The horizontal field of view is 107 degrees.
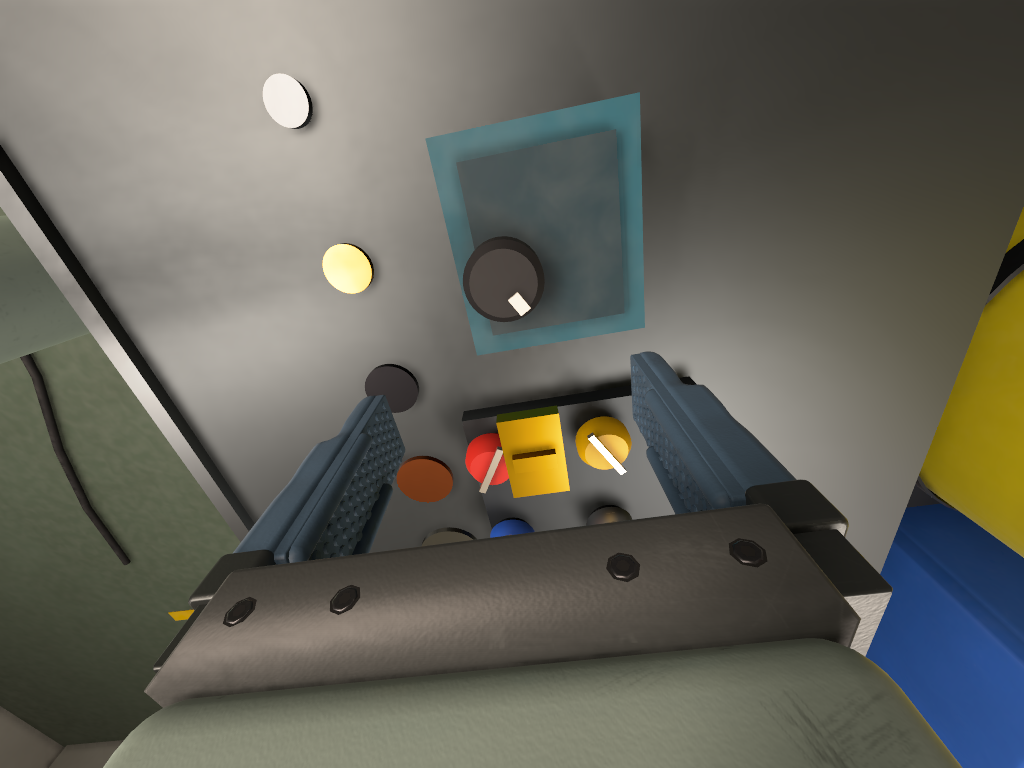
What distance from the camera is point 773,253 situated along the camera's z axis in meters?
0.413

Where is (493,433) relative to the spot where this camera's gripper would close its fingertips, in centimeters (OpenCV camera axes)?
(-2.3, 5.3, 32.4)

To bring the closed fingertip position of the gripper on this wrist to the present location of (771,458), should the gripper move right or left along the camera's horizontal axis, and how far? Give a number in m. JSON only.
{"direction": "right", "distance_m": 0.057}

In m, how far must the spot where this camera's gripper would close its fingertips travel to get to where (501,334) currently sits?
0.214

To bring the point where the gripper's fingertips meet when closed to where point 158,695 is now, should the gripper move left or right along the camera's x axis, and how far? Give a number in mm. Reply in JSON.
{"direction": "left", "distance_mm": 48}

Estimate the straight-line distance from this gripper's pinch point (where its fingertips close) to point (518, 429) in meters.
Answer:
0.194

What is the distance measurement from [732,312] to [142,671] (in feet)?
11.690

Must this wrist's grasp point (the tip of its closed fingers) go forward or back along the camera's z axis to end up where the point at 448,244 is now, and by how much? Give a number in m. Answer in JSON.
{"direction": "forward", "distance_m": 0.256}

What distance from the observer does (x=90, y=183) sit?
0.383 meters

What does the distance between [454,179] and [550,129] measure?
0.266ft

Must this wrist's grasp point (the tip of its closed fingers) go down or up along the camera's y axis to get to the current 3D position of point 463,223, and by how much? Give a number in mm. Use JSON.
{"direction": "up", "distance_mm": 141}

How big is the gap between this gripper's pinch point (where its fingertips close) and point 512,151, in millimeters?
225

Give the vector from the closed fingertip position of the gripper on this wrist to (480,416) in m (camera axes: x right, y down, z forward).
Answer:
(-0.039, 0.033, 0.330)

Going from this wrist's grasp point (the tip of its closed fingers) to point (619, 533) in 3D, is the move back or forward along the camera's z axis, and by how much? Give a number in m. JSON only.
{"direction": "back", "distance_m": 0.091}

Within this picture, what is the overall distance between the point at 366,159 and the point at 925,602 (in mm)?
1786

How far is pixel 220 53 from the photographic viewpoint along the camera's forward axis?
337 mm

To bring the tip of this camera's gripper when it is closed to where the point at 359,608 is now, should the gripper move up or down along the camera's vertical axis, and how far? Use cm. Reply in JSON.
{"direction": "down", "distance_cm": 2.6}

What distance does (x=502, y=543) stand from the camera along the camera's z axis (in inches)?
2.53

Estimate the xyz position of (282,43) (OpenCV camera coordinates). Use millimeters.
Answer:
(-200, -296, 333)

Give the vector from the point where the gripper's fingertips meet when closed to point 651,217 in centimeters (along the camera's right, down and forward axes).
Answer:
(14.5, -18.1, 24.3)
